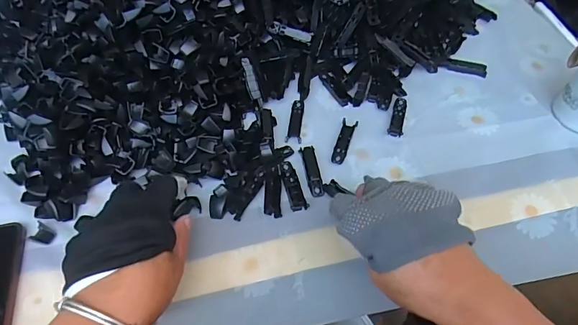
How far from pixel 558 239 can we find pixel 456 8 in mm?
339

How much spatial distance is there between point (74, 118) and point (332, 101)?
0.299 meters

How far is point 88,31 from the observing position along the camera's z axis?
46.9 centimetres

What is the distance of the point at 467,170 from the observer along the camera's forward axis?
443mm

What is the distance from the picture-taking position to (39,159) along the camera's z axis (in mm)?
424

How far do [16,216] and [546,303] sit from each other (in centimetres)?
87.9

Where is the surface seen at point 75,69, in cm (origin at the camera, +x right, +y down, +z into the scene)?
(-24.8, -10.8, 47.0)

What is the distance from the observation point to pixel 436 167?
44.5cm

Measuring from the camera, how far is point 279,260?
38.3 cm

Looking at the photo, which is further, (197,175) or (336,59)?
(336,59)

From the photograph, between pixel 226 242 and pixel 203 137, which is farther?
pixel 203 137

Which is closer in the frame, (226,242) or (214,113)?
(226,242)

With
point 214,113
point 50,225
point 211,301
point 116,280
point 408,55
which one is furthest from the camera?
point 408,55

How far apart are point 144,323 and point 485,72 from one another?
50.0cm

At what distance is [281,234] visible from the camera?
398mm

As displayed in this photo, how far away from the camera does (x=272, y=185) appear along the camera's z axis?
0.422m

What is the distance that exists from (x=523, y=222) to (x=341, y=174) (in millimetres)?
189

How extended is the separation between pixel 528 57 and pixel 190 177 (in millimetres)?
485

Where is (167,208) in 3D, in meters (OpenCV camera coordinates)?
(-0.099, 0.037, 0.330)

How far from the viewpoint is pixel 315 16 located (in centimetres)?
55.0

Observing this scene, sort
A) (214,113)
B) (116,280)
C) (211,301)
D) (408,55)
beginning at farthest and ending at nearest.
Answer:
(408,55) > (214,113) > (211,301) > (116,280)

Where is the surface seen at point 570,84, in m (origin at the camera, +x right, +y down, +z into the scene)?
(0.327, -0.091, 0.470)

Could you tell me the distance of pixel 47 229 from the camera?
15.56 inches
